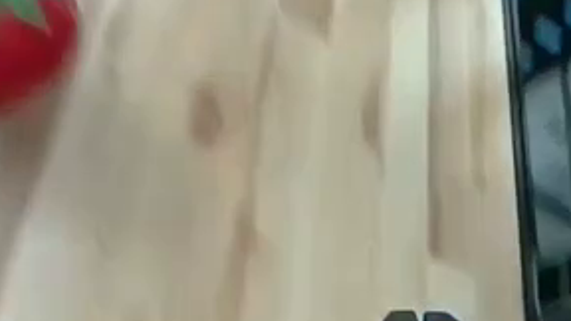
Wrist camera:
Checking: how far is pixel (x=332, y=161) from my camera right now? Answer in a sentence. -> The z-distance from the camera to pixel (x=332, y=161) is 14.8 inches.
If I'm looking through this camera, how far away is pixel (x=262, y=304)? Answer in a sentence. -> The depth of pixel (x=262, y=304) is 12.1 inches.
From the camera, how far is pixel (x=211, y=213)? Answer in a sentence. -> Pixel (x=211, y=213) is at a depth of 12.4 inches.
